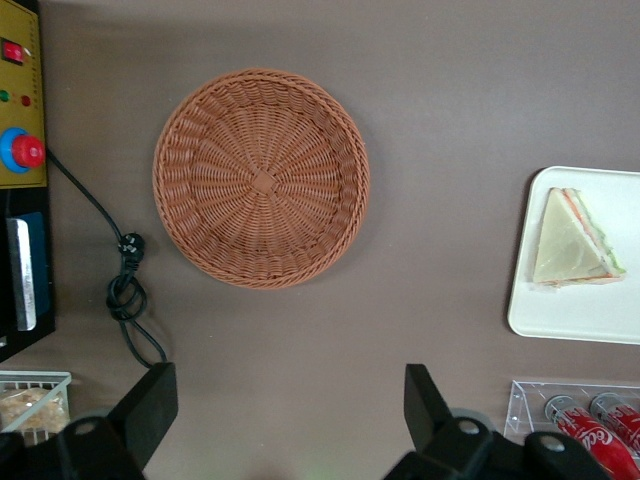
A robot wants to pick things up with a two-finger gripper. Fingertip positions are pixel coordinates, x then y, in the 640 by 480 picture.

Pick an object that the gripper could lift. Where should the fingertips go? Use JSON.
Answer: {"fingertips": [[116, 251], [148, 254]]}

